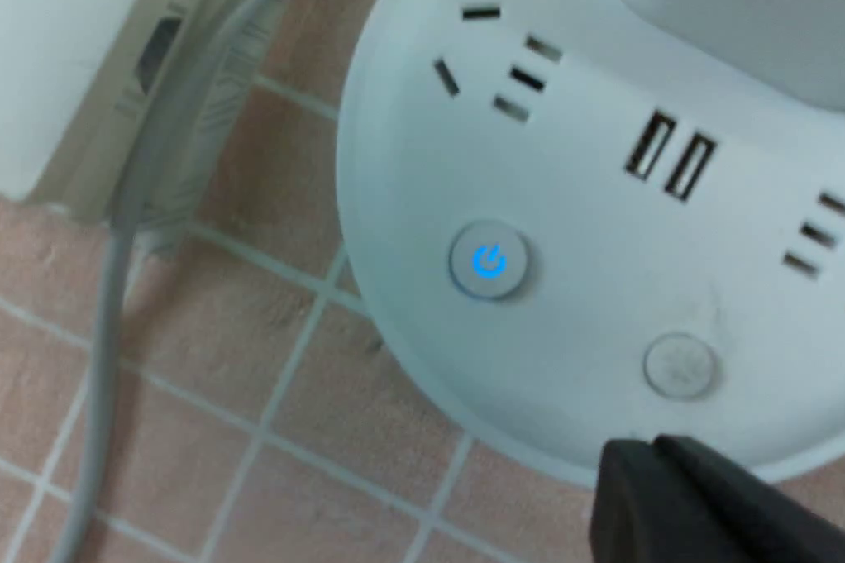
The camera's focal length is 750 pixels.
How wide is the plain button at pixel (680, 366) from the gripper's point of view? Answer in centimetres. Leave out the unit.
1.6
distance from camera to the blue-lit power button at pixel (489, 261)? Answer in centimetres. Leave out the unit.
15.8
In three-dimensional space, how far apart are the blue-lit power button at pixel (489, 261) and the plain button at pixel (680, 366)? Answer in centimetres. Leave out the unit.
4.4
